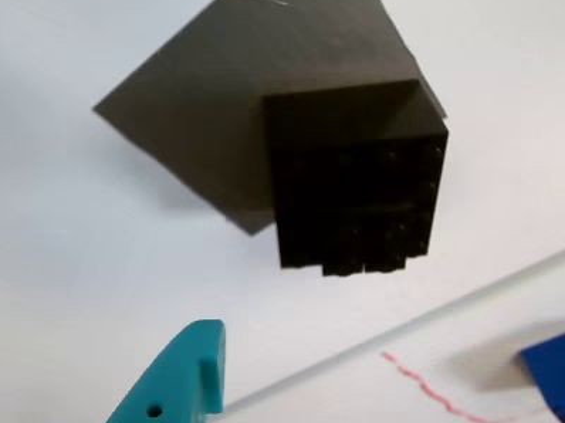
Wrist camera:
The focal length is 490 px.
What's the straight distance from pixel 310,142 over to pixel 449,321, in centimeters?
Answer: Best guess: 9.1 cm.
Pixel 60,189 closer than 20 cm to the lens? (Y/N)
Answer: Y.
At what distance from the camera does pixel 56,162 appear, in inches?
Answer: About 3.9 in from the camera.
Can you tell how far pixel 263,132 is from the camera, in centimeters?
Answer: Its depth is about 10.1 cm.
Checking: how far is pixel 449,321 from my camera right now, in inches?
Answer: Somewhere near 5.9 in.
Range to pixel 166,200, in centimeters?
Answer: Its depth is about 10.9 cm.
